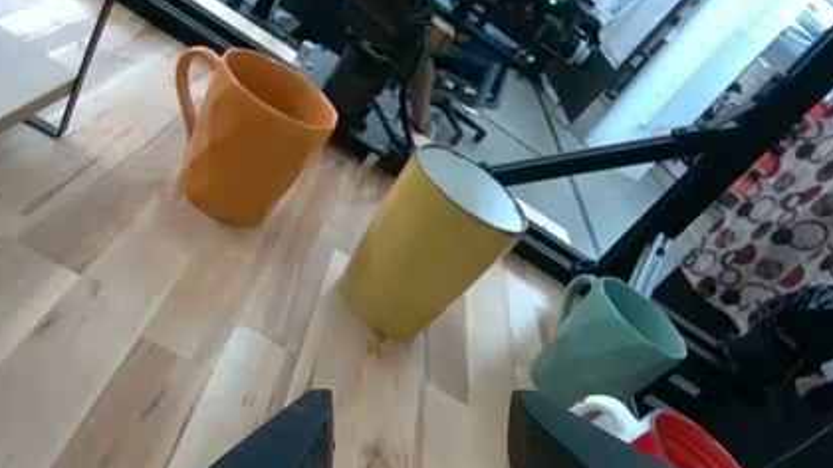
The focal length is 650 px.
Exchanging the green mug at (615,346) with the orange mug at (262,123), does the orange mug at (262,123) travel toward the image's right or left side?

right

If the image were mirrored left to right before planning, on which side, left or right, would the orange mug at (262,123) appear?

right

Turn the image a quarter turn counterclockwise. Which of the orange mug at (262,123) or the green mug at (615,346) would then be further left?

the orange mug

